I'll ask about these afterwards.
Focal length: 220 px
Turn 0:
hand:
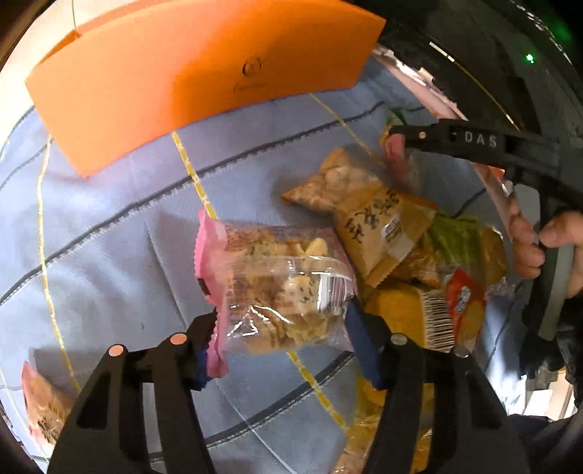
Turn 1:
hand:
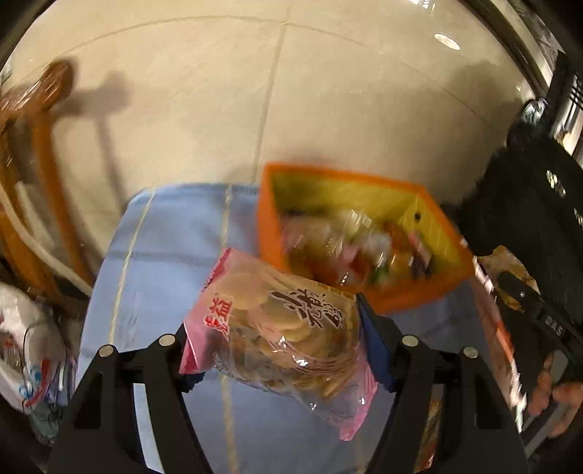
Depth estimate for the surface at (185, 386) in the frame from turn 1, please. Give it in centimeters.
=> It's roughly 6.1 centimetres from the lens.
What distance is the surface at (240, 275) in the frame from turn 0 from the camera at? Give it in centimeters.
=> The camera is 10.1 centimetres from the surface at (240, 275) in the frame from turn 0.
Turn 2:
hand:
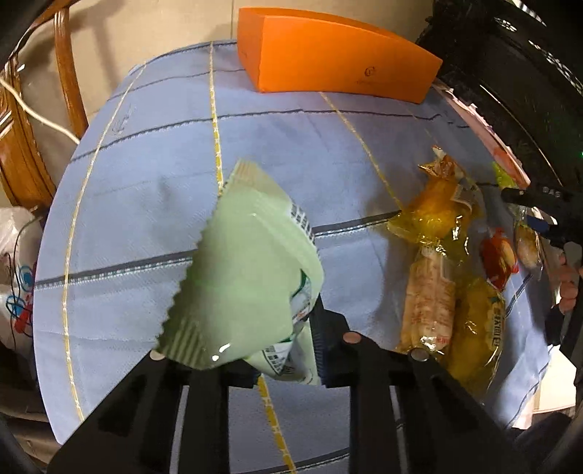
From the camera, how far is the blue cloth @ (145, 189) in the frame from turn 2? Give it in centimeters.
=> About 18.6 centimetres.
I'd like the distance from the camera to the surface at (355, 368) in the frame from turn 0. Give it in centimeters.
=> It's 14.0 centimetres away.
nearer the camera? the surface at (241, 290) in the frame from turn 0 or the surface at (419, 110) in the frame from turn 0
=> The surface at (241, 290) in the frame from turn 0 is the nearer one.
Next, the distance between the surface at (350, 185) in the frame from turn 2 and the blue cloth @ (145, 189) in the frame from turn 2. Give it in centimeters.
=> It comes to 20.8 centimetres.
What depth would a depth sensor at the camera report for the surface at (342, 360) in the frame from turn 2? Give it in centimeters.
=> The surface at (342, 360) in the frame from turn 2 sits about 7.0 centimetres away.
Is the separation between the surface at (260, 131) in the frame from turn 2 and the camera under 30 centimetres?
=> yes
